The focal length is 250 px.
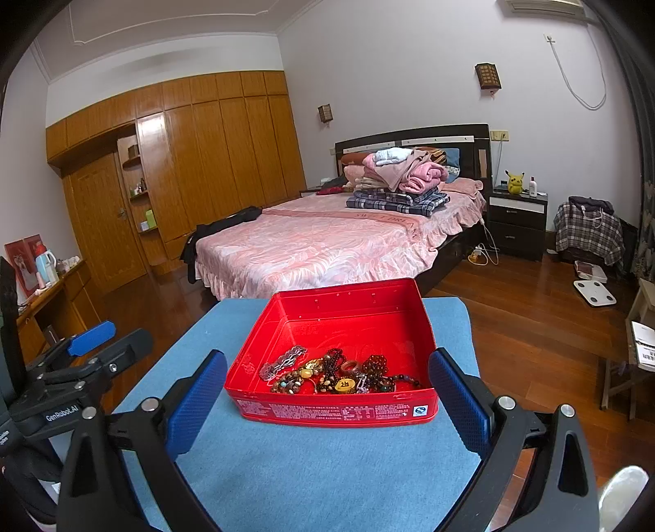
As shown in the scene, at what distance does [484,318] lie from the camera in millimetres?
1074

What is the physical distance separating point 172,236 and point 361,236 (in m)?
2.674

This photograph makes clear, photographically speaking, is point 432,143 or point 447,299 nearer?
point 447,299

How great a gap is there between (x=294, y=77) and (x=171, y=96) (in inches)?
72.14

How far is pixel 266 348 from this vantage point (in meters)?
0.385

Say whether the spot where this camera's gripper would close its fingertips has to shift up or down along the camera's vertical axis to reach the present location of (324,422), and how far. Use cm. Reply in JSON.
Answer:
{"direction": "down", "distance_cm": 12.6}

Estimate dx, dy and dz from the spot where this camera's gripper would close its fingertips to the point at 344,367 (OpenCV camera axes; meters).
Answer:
(0.022, 0.087, 0.208)

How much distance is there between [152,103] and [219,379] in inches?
141.52

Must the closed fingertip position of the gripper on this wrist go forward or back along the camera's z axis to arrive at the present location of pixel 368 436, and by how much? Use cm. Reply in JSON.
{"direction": "forward", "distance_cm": 11.0}

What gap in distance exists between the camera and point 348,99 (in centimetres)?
248.1

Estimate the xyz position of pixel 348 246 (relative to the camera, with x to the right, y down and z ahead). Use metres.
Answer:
(0.083, -0.126, 0.969)

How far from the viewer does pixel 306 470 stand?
0.691 feet

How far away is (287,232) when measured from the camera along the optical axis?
128.3cm

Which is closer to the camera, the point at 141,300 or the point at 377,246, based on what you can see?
the point at 377,246

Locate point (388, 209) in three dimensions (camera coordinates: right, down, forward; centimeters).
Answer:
(34.9, -39.7, 137.5)

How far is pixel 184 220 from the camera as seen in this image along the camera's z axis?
9.003ft

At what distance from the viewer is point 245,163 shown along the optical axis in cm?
307.3

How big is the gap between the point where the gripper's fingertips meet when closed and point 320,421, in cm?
17.5

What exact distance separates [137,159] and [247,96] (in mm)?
1757

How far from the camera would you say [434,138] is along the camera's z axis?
196.1 cm

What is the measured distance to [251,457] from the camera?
23.0 cm

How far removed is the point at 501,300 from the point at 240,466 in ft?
4.704

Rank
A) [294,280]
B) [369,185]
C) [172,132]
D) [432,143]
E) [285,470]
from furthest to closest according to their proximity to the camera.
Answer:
[172,132] → [432,143] → [369,185] → [294,280] → [285,470]

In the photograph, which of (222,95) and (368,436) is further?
(222,95)

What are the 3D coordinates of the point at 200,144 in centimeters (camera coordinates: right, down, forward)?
(-163.1, -173.0, 259.0)

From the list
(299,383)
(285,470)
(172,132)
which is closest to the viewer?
(285,470)

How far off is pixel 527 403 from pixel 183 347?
3.514 ft
